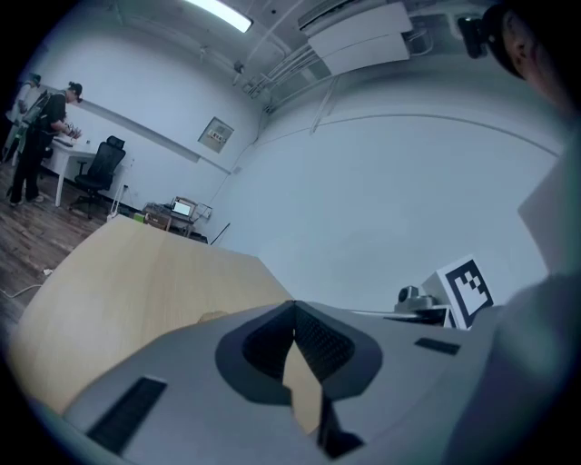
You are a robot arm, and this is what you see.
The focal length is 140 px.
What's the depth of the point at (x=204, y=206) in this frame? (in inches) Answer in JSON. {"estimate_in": 94.5}
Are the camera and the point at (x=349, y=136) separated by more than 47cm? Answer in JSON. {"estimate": true}
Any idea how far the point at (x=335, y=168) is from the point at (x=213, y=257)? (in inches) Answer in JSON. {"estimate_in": 38.8}
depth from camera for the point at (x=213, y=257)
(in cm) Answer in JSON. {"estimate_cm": 74.2}
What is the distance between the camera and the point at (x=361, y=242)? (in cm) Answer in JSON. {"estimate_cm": 63.6}
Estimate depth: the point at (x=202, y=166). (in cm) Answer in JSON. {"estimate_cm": 216.6}
